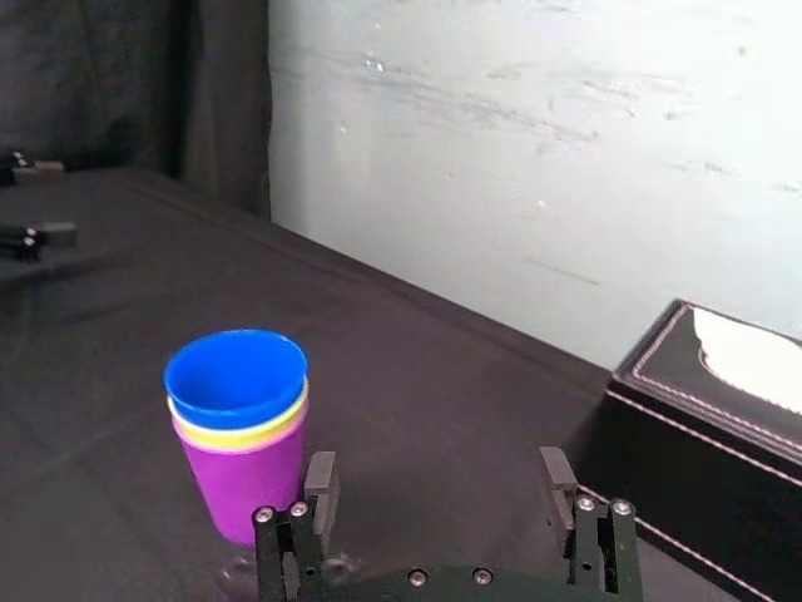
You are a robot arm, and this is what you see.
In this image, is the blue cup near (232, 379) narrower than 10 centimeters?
Yep.
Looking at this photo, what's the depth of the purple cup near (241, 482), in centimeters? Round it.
23 centimeters.
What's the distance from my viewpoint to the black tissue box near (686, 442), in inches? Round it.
10 inches.
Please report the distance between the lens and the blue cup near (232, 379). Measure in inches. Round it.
10 inches.
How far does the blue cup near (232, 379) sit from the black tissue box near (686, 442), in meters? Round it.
0.23 meters.
